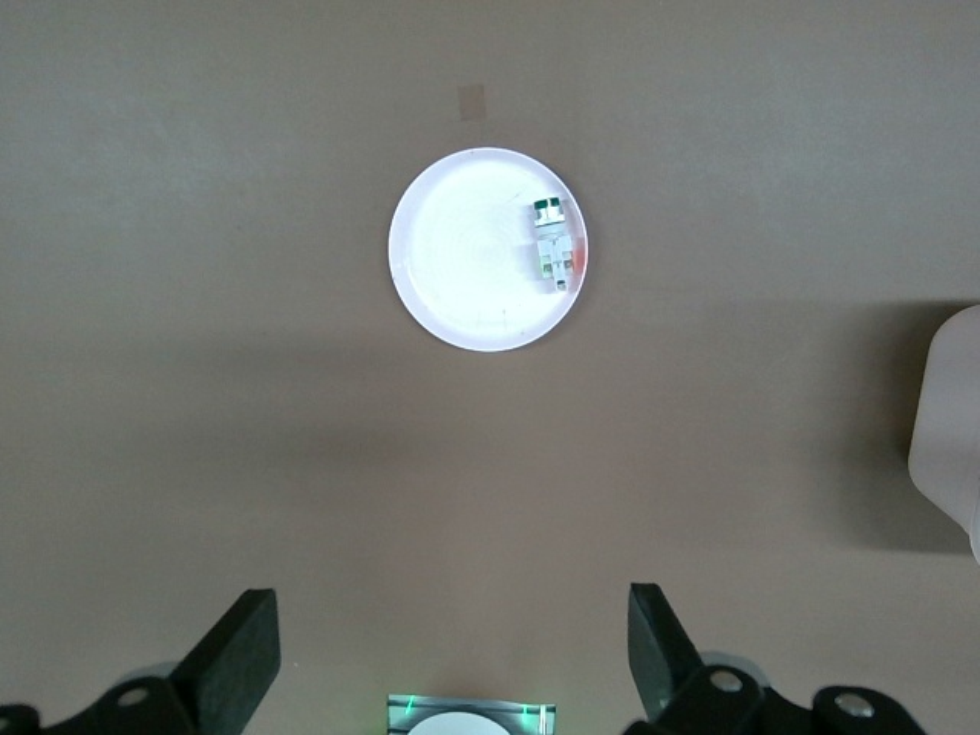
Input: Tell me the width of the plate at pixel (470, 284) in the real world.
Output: Approximately 7.3 inches.
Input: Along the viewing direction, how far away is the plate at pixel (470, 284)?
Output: Approximately 22.6 inches.
